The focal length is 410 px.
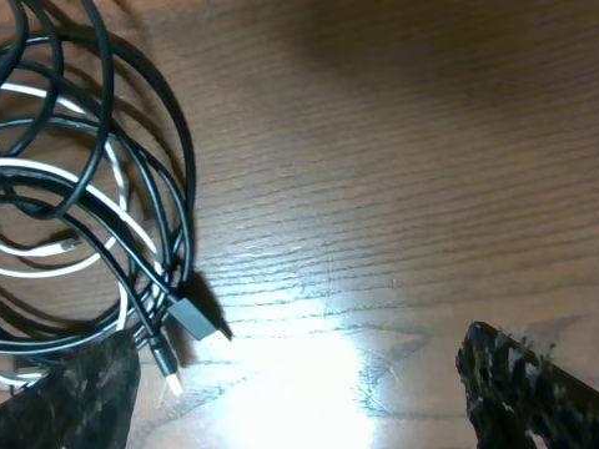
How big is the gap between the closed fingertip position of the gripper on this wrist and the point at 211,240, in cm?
12.6

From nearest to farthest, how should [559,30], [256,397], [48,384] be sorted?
[48,384], [559,30], [256,397]

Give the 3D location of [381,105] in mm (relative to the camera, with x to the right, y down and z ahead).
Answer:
(39, -57, 194)

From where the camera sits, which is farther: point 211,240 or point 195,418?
point 195,418

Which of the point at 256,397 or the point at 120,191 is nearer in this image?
the point at 120,191

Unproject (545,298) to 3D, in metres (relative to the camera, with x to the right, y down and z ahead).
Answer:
(0.127, 0.038, 0.210)

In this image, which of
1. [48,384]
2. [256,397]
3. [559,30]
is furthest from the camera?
[256,397]

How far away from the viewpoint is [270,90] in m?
0.194

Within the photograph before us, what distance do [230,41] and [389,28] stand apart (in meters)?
0.075

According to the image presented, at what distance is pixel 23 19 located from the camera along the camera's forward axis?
6.97 inches

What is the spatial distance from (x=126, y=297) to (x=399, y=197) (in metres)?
0.151

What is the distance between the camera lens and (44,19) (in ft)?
0.591

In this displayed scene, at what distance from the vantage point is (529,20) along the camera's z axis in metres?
0.184

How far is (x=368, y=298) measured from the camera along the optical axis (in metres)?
0.214

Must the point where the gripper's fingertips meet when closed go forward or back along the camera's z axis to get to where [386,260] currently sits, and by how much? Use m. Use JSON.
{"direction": "forward", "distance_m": 0.114}

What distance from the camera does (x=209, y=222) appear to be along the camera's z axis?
0.685ft

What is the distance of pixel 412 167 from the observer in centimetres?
19.9

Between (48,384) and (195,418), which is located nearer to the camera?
(48,384)

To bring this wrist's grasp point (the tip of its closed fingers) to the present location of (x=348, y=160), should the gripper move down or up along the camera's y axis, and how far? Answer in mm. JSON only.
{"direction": "up", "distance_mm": 66}

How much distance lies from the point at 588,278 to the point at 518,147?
0.254 ft

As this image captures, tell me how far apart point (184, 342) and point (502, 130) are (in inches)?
7.76

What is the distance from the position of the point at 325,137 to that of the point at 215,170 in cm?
5.7

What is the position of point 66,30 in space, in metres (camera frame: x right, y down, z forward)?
(-0.112, -0.093, 0.190)

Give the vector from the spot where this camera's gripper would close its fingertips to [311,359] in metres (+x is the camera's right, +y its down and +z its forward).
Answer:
(0.009, 0.040, 0.127)

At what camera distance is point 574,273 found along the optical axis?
0.206 m

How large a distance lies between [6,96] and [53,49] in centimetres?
4.2

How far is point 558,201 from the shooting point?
0.200m
